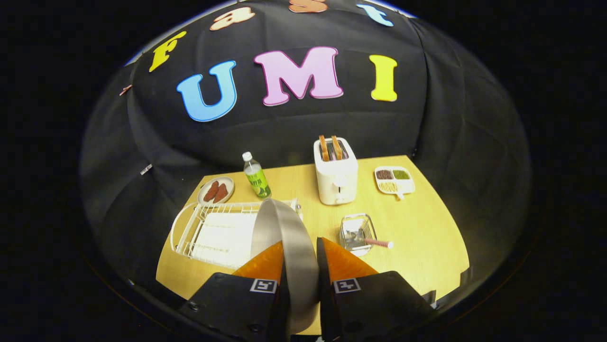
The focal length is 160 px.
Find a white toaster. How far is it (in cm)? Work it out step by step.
Location: (335, 173)
Endpoints: (315, 172), (358, 166)
Size in the image = sqrt((358 - 315)^2 + (172 - 166)^2) = 43 px
Physical size: about 11.6 cm
Distance = focal length * physical size / size in the image = 160 * 11.6 / 43 = 43.2 cm
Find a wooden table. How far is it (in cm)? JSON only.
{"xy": [422, 223], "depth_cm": 35.8}
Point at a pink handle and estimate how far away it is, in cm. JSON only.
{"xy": [378, 243], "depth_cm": 26.6}
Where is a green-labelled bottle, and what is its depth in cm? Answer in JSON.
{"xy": [256, 175], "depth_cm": 47.5}
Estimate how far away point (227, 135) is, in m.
0.65
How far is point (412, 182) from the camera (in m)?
0.49
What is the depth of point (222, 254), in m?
0.35
